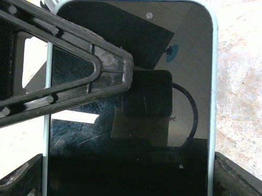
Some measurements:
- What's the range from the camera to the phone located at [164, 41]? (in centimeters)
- 8.8 centimeters from the camera.
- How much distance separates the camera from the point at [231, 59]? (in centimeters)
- Approximately 31.1 centimeters.
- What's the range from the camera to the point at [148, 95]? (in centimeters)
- Somewhere near 8.9 centimeters.
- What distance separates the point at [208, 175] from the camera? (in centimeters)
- Around 8.8 centimeters.
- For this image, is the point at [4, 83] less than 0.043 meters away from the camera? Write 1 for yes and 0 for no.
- 0
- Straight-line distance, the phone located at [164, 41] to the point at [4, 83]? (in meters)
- approx 0.076 meters
